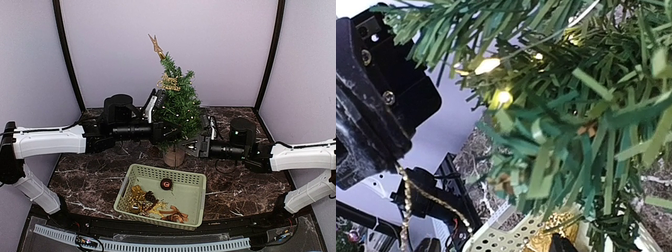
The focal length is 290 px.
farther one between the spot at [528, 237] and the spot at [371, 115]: The spot at [528, 237].
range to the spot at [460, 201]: 601 mm.
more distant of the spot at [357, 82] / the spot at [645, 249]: The spot at [645, 249].
